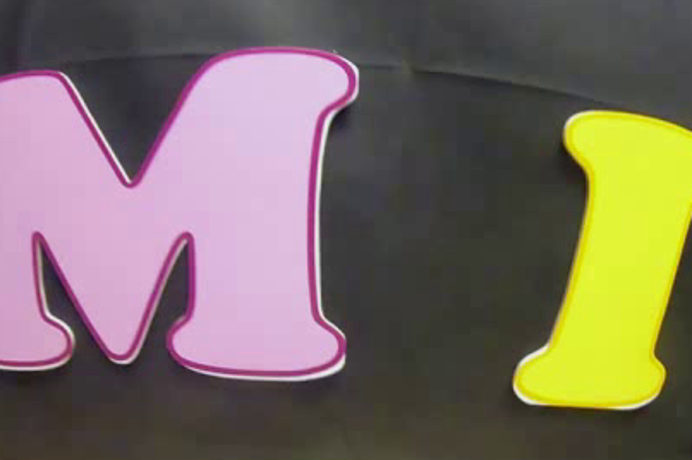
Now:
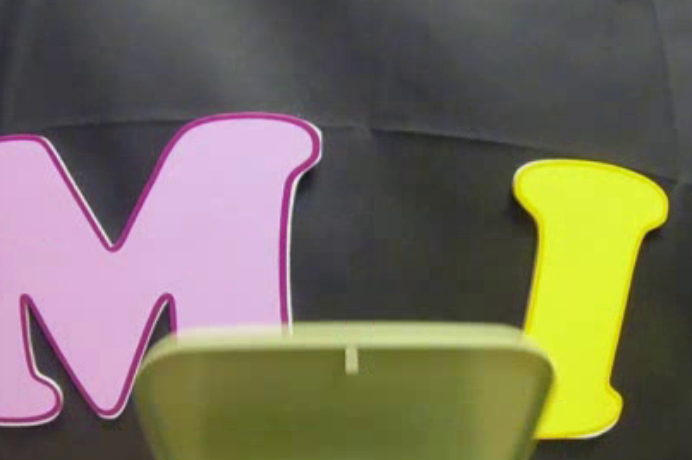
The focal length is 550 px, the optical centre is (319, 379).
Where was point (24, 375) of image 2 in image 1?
[35, 316]
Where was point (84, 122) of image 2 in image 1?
[106, 57]
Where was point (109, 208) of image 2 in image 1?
[127, 143]
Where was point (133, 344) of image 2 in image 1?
[148, 285]
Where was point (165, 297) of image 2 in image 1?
[184, 236]
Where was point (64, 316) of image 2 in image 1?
[77, 255]
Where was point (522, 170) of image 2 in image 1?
[574, 120]
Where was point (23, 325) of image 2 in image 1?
[34, 264]
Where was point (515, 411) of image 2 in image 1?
moved
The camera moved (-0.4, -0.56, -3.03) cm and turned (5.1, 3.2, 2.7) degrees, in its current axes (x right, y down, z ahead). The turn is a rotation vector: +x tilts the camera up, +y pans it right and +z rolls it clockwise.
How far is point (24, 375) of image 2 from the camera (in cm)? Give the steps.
Same point in image 1: (35, 316)
Lens distortion: too large to triangulate
Estimated depth: about 46.0 cm
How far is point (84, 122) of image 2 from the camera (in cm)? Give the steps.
Same point in image 1: (106, 57)
Lens distortion: too large to triangulate
Estimated depth: about 38.7 cm
